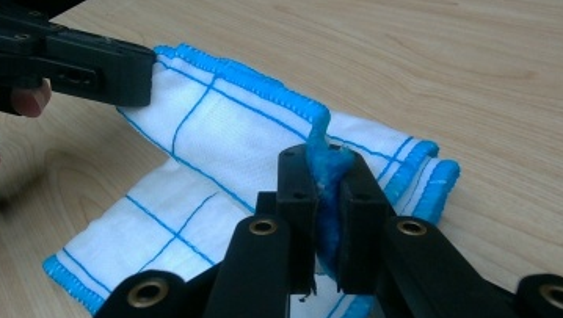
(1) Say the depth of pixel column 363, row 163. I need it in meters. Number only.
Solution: 0.094
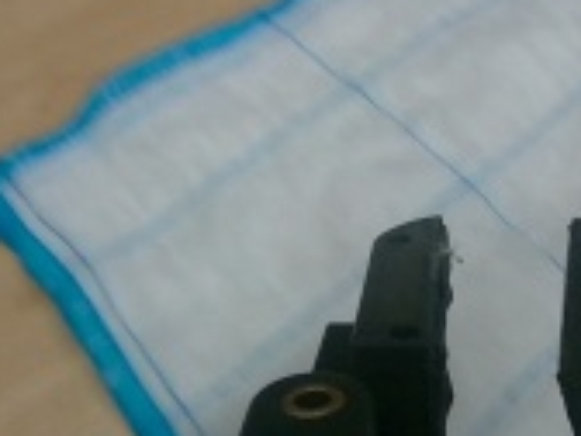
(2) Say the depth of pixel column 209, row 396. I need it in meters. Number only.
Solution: 0.166
